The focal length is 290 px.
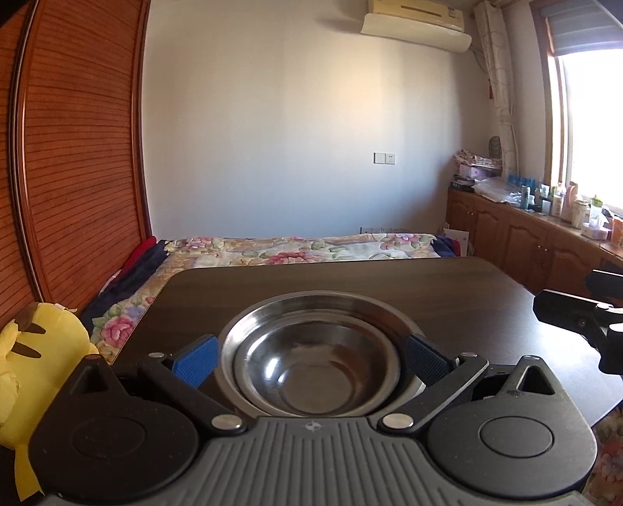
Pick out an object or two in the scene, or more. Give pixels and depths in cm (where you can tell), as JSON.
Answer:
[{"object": "wider steel dish", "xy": [312, 306], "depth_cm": 28.3}, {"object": "dark wooden table", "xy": [448, 296], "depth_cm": 44.4}, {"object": "yellow plush toy", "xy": [35, 370]}, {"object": "floral cover", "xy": [296, 249], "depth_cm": 139.4}]

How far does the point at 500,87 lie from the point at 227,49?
2.041 meters

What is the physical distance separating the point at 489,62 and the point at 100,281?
8.997 ft

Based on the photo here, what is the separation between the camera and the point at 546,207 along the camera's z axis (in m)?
1.315

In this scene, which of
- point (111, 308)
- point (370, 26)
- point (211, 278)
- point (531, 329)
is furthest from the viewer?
point (370, 26)

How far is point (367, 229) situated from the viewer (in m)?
2.260

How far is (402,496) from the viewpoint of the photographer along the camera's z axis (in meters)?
0.038

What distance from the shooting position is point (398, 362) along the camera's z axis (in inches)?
8.92

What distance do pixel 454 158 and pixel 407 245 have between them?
1.210 m

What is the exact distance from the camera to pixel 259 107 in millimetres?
1842

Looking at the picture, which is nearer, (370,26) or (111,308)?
(111,308)

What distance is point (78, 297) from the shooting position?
70.2cm

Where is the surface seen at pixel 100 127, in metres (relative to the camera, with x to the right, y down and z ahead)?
(-0.792, -0.524, 0.748)

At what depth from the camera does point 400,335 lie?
0.800 ft

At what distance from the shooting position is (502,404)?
0.191 feet

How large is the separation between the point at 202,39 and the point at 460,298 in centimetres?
240.2

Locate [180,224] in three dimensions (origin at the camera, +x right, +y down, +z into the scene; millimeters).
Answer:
(-1087, -363, 2137)

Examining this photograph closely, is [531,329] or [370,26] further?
[370,26]
